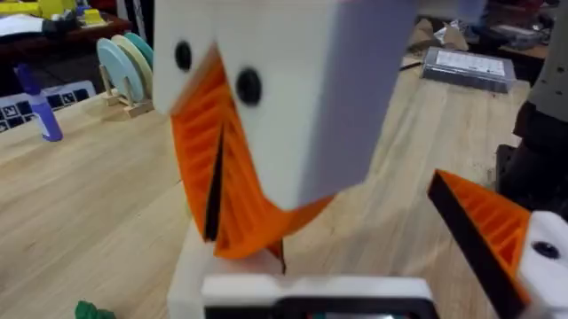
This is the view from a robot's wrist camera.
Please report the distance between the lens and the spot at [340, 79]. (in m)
Roughly 0.082 m from the viewpoint.

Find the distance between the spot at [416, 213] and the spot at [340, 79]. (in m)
About 0.370 m, straight-line.

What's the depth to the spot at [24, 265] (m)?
The camera is 0.322 m from the spot at [24, 265].

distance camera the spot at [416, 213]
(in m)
Approximately 0.407 m.

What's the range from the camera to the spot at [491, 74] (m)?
Maybe 0.734 m.

